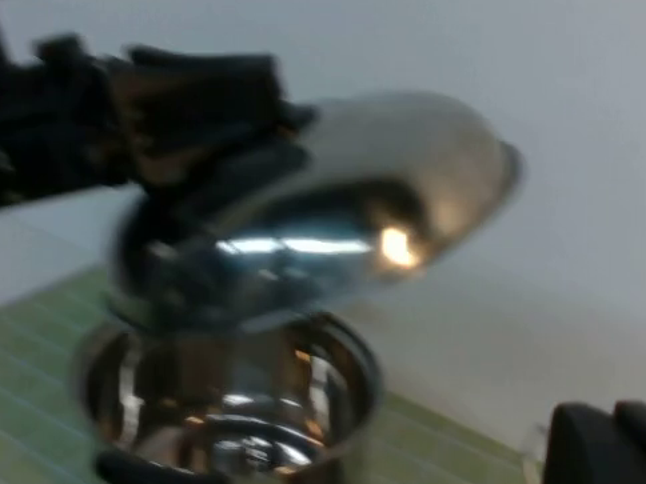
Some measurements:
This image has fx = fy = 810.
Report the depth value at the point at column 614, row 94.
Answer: roughly 22.7 in
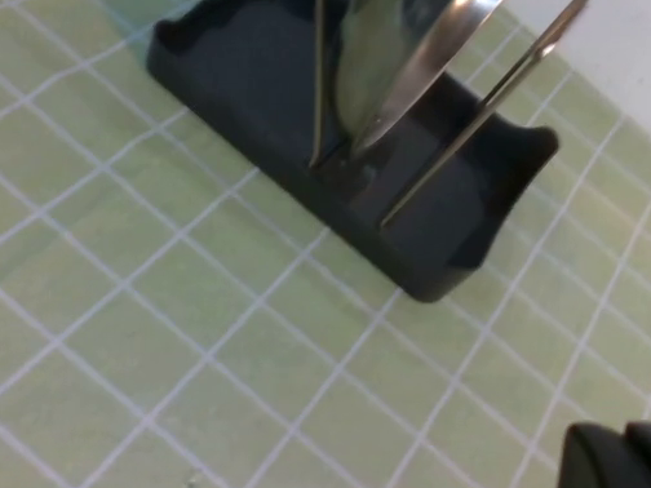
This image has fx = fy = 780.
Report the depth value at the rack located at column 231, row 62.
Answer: roughly 17.3 in
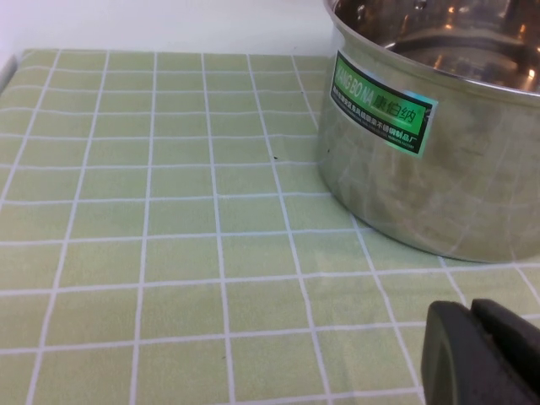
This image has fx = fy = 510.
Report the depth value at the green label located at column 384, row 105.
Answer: roughly 12.2 in
